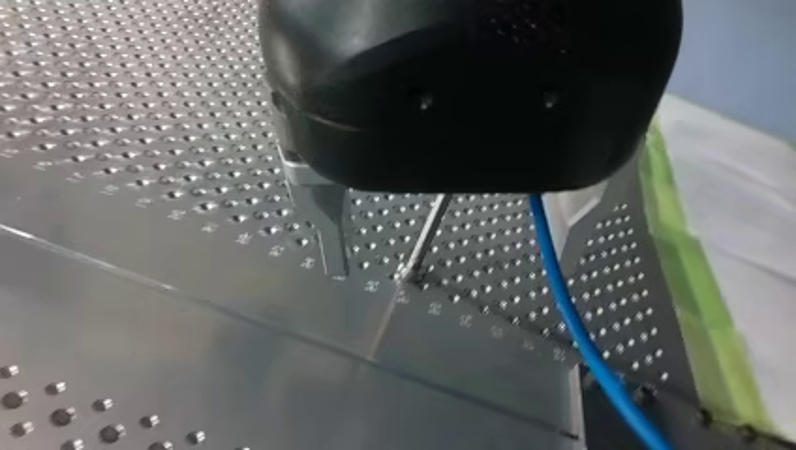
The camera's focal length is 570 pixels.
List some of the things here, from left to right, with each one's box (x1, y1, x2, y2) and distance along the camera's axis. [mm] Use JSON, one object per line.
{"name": "thin metal rod", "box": [402, 193, 452, 281], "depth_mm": 322}
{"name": "green tape strip", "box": [640, 126, 775, 433], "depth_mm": 372}

